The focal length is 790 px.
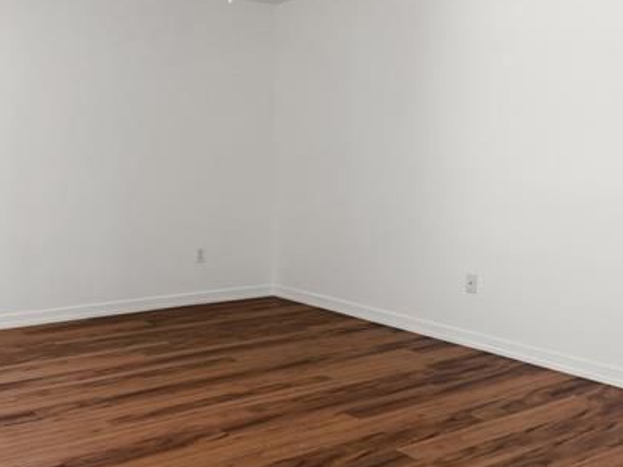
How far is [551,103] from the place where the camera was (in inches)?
183

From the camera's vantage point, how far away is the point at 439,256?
210 inches

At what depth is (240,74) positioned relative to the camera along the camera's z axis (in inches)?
256

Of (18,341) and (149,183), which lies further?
(149,183)

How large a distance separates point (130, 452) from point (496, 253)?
2.75 m

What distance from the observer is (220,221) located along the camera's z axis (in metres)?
6.45

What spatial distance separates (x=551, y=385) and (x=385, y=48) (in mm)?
2643

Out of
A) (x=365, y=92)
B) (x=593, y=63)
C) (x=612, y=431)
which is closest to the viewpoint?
(x=612, y=431)

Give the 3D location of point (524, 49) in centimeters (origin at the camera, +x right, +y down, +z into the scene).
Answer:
(121, -105, 479)

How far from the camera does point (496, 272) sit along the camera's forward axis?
4966 millimetres

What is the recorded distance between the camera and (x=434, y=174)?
536 centimetres

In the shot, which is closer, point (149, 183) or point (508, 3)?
point (508, 3)

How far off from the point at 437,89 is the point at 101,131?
2379 mm

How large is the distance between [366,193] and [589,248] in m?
1.83

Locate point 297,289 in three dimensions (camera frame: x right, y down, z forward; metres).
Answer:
(-0.14, 0.48, 6.59)

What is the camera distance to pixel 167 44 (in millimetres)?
6051

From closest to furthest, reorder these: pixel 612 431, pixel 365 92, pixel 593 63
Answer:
pixel 612 431 < pixel 593 63 < pixel 365 92

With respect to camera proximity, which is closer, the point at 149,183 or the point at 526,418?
the point at 526,418

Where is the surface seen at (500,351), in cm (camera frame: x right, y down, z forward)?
(114, 73, 489)

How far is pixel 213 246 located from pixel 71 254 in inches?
49.0

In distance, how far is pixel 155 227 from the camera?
238 inches

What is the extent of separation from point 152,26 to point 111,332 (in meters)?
2.33

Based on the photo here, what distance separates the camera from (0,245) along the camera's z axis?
5.24 m
